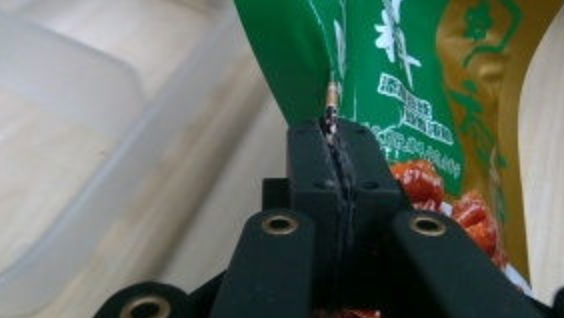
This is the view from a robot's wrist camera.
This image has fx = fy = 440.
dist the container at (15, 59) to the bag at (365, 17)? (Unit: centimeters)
14.4 cm

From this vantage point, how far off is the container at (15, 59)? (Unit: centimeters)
17.8 cm

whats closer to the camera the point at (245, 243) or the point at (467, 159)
the point at (245, 243)

